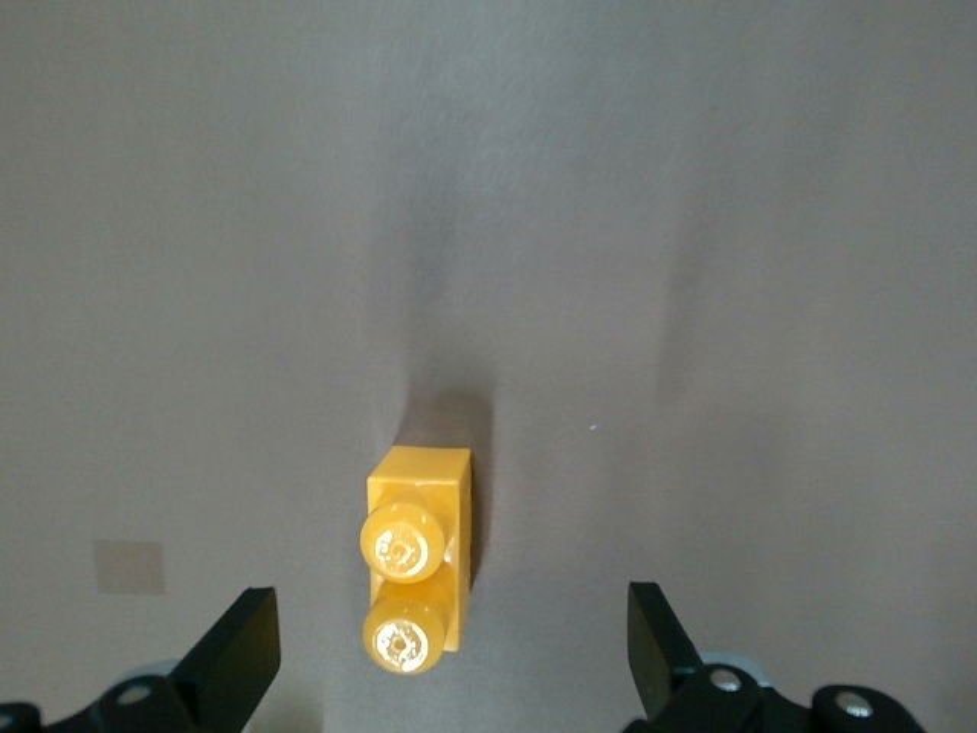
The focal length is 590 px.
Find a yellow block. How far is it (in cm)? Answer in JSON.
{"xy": [415, 538], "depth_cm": 17.8}
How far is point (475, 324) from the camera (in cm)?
21.8
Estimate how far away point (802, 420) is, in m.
0.216
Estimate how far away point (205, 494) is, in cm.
23.4
